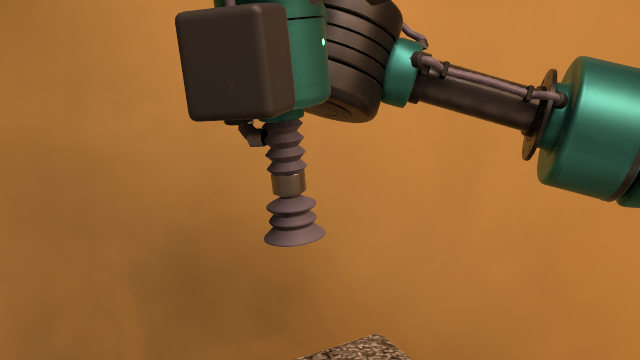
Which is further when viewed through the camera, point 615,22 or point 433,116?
point 615,22

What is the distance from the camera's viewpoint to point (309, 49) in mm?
217

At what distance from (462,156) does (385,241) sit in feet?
0.612

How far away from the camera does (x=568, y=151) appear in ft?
1.424

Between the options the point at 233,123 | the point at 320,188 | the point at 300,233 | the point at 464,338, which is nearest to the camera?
the point at 233,123

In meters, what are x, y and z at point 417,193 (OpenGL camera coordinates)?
(0.153, -0.021, -0.962)

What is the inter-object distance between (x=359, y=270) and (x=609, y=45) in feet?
1.951

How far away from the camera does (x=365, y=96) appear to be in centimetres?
44.2

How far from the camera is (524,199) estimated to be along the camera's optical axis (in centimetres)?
105.6

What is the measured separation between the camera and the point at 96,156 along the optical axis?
755 millimetres

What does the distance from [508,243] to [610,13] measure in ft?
1.423

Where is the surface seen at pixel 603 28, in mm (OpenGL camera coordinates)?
(489, 261, -1059)

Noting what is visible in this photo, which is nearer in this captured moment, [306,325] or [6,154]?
[6,154]

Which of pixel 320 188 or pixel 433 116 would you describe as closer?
pixel 320 188

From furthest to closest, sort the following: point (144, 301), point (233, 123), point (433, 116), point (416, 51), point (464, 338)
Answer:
point (464, 338), point (433, 116), point (144, 301), point (416, 51), point (233, 123)

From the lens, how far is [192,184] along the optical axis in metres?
0.811

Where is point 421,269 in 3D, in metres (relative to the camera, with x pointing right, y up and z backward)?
(0.164, -0.145, -0.992)

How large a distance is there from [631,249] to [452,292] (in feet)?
1.381

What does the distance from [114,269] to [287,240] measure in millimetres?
612

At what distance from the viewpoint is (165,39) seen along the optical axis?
76.3cm

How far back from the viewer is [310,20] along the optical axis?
0.216 m

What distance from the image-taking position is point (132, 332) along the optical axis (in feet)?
2.671

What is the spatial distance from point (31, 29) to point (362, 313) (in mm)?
607
